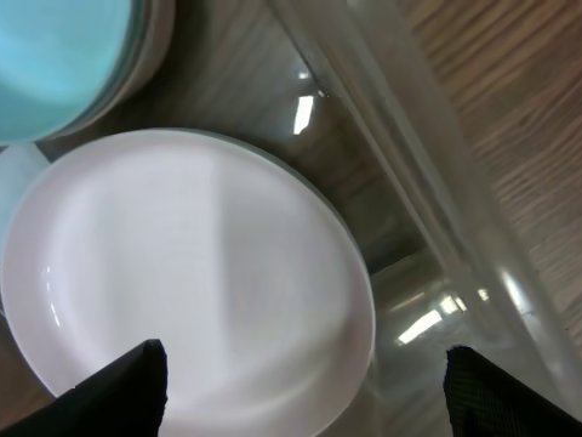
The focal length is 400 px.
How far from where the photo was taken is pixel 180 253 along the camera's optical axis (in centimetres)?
20.3

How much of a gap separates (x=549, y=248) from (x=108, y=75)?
215mm

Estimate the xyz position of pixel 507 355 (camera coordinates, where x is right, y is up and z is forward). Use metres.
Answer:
(0.125, -0.079, 0.220)

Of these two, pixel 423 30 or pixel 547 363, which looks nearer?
pixel 423 30

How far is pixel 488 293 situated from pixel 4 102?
24.8 centimetres

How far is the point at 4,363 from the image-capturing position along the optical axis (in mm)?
274

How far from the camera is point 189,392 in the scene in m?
0.228

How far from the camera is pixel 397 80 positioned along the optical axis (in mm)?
182

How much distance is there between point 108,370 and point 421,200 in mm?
163

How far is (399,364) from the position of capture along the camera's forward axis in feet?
0.761

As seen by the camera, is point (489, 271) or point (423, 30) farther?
point (489, 271)

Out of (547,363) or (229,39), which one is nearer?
(229,39)

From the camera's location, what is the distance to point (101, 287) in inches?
8.31

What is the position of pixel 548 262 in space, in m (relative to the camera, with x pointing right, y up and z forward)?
(0.136, -0.023, 0.200)

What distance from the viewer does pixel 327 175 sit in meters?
0.201

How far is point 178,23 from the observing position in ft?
0.615

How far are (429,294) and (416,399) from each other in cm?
7.4

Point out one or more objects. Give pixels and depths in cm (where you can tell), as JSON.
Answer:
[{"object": "clear wall", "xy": [441, 231]}, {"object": "light blue bowl", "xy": [29, 61], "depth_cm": 17.8}]
